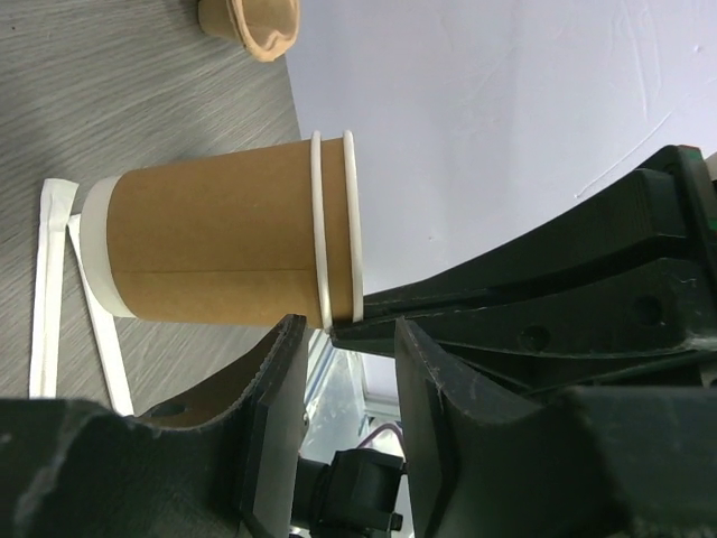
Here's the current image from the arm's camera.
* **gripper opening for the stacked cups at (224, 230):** 6.8cm.
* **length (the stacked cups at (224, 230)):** 10.7cm.
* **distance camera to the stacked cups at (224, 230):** 15.9cm.
